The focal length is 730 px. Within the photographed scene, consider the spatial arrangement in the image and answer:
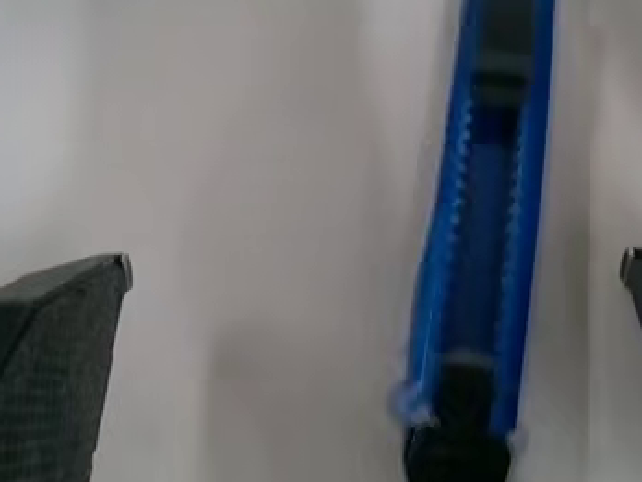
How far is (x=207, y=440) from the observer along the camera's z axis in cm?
11.1

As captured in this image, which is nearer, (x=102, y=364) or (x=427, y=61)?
(x=102, y=364)

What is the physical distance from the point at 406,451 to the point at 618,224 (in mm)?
48

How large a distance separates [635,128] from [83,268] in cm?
8.8

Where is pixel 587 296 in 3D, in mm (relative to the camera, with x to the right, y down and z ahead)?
(40, 8, 109)

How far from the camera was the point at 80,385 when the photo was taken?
85 mm

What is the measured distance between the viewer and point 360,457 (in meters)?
0.107

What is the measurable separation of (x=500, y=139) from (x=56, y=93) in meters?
0.087

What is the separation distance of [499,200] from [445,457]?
0.039m

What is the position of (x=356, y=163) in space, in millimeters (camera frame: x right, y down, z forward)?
(6, -14, 125)

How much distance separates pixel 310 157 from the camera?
0.416 ft

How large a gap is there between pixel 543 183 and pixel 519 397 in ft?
0.114

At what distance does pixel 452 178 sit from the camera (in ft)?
0.377

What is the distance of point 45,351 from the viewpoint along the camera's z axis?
0.244 feet

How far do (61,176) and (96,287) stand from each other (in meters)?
0.053

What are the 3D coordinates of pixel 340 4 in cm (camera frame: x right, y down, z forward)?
(0.3, -4.6, 13.8)

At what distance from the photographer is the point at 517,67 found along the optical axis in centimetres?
11.9

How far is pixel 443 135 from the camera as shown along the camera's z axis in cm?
12.2

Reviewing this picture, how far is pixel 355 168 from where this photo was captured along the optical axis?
12.4cm

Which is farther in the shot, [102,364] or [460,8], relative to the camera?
[460,8]
